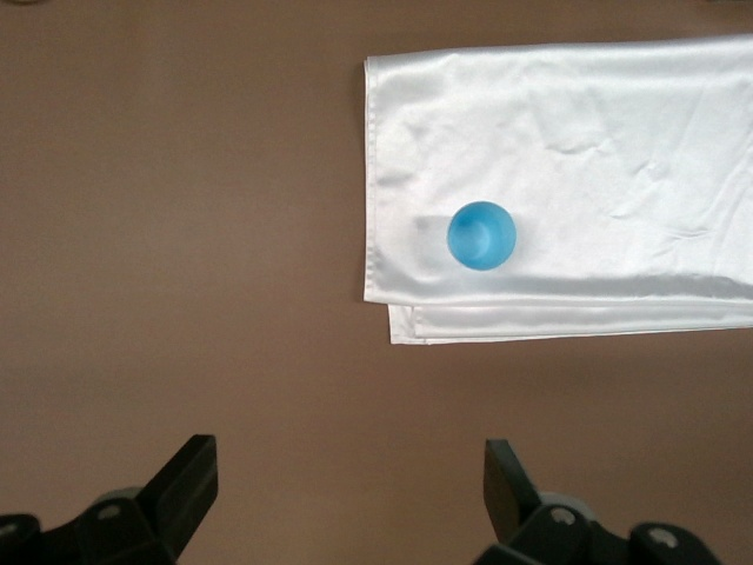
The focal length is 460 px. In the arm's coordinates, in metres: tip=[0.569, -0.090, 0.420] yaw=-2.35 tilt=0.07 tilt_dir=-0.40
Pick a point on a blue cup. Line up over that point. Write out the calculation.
Blue cup: pixel (482, 234)
Where the gripper would land: (381, 329)
Gap right in the picture ≈ 0.112 m
Gap up in the picture ≈ 0.110 m
Picture right, in the arm's axes = (cos(yaw), sin(yaw)) = (cos(-2.35), sin(-2.35)) = (-0.703, -0.711)
Picture up, in the arm's axes = (-sin(yaw), cos(yaw)) = (0.711, -0.703)
Move = gap right × picture right + gap up × picture up = 0.112 × (-0.703, -0.711) + 0.110 × (0.711, -0.703) = (-0.001, -0.157) m
New position = tip + move = (0.569, -0.090) + (-0.001, -0.157) = (0.568, -0.247) m
Distance to move = √((-0.001)² + (-0.157)²) = 0.157 m
Lined up already (within 0.02 m)? 0.157 ≥ 0.02, so no
